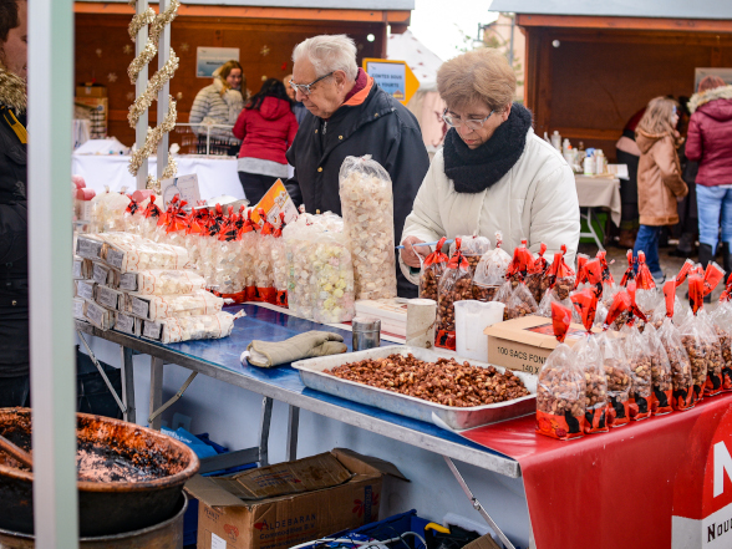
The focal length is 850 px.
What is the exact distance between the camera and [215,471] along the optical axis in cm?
296

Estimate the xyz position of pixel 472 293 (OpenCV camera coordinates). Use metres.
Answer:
(0.32, 0.06, 2.56)

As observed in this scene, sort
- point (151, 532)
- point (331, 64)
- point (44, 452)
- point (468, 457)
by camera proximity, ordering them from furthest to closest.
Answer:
point (331, 64) → point (468, 457) → point (151, 532) → point (44, 452)

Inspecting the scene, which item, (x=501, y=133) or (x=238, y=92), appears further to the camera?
(x=238, y=92)

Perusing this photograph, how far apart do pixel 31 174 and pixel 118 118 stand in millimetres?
12429

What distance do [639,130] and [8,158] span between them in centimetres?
737

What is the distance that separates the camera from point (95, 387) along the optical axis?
142 inches

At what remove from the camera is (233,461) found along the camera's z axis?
3.00m

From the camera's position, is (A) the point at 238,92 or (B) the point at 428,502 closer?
(B) the point at 428,502

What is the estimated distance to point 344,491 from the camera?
2.55 metres

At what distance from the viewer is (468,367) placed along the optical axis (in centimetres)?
218

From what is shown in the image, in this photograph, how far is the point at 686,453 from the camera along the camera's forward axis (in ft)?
7.34

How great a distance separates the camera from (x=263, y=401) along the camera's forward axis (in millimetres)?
3082

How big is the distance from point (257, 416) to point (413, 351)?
1041 millimetres

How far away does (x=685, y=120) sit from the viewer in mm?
11240

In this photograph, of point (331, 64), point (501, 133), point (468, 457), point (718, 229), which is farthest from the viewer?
point (718, 229)

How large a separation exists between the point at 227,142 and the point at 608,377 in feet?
26.1

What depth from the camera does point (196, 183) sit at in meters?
3.84

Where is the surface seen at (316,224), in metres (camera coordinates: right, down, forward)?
(-0.18, -0.18, 3.06)

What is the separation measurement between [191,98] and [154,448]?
11.7 meters

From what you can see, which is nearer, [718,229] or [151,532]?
[151,532]

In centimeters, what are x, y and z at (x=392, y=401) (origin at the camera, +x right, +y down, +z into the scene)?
(6, 30, 203)

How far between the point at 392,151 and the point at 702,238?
5.11 meters
